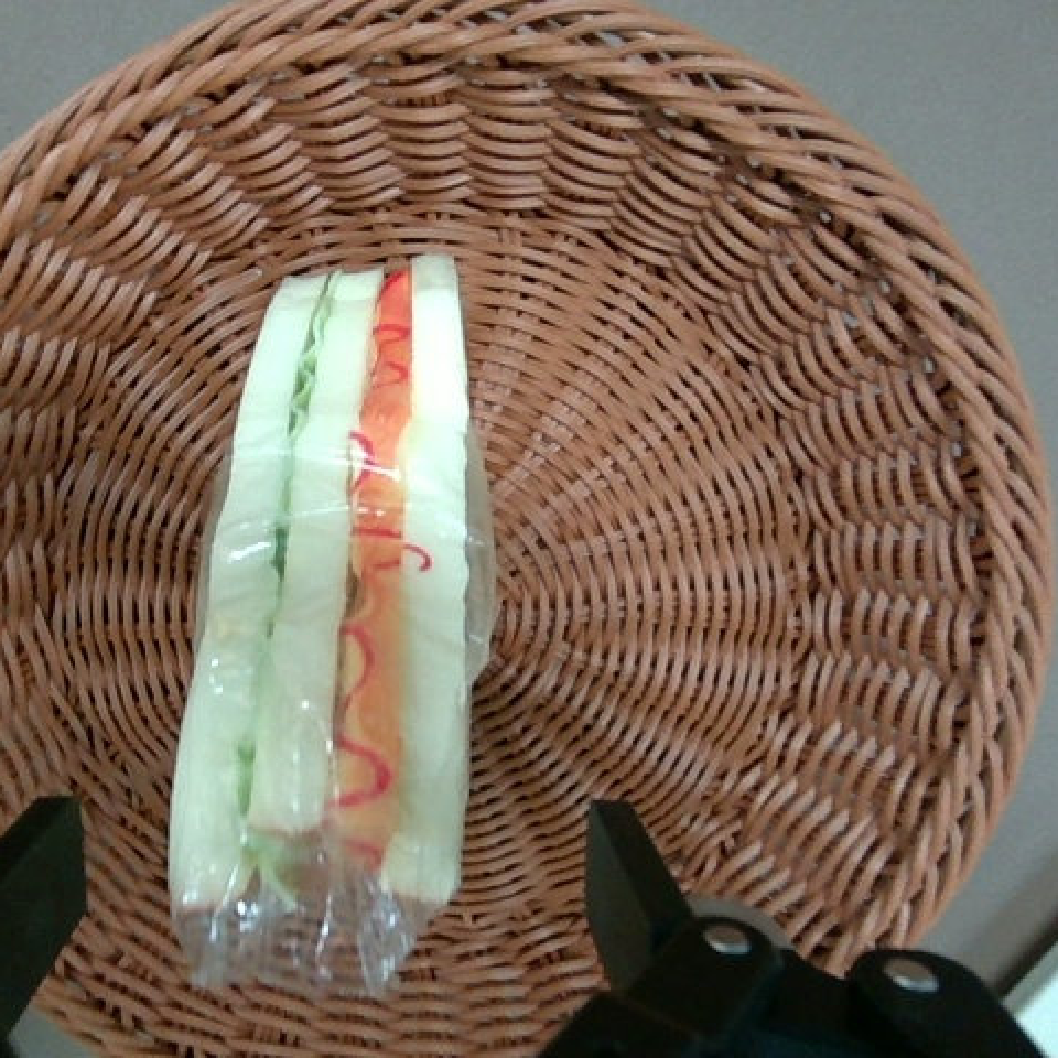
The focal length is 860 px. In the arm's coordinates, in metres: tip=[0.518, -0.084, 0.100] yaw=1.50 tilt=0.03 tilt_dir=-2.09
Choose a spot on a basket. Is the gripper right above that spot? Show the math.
Basket: pixel (768, 468)
Where the gripper would land: (341, 814)
Gap right in the picture ≈ 0.112 m
Gap up in the picture ≈ 0.058 m
Picture right, in the arm's axes = (cos(yaw), sin(yaw)) = (cos(1.50), sin(1.50)) = (0.071, 0.997)
Picture up, in the arm's axes = (-sin(yaw), cos(yaw)) = (-0.997, 0.071)
Move = gap right * picture right + gap up * picture up = 0.112 * (0.071, 0.997) + 0.058 * (-0.997, 0.071) = (-0.050, 0.116) m
Goal = tip + move = (0.518, -0.084) + (-0.050, 0.116) = (0.468, 0.032) m
Length of the move = sqrt((-0.050)^2 + 0.116^2) = 0.126 m
Lined up (within 0.02 m)? 0.126 >= 0.02, so no
